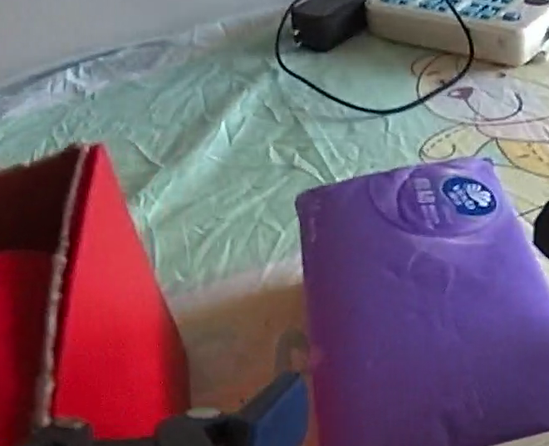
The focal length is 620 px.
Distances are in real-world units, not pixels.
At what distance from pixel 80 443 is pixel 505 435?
137 millimetres

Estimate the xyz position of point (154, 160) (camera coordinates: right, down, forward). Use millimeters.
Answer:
(-92, -46, 459)

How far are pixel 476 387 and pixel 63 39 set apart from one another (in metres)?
0.555

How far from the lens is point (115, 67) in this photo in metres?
0.586

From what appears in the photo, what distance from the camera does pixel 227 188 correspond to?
0.417 metres

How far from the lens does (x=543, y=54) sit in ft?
1.538

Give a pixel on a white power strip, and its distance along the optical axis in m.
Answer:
(466,12), 0.484 m

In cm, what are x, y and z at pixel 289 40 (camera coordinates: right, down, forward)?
(0.9, -17.0, 56.4)

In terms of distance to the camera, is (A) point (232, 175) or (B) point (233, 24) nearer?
(A) point (232, 175)

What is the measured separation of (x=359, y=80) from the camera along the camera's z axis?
19.35 inches

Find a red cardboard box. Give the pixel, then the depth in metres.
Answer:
(113, 298), 0.212 metres

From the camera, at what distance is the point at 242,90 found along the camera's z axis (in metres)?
0.504

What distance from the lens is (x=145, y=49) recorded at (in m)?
0.587

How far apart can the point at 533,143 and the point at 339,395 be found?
26.4 centimetres

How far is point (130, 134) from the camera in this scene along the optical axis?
49.4 cm

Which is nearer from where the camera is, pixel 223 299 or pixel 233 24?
pixel 223 299

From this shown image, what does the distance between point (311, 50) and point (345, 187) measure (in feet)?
0.966

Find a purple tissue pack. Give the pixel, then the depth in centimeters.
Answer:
(433,323), 21.5 centimeters

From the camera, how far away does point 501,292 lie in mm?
217

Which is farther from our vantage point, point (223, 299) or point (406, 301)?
point (223, 299)
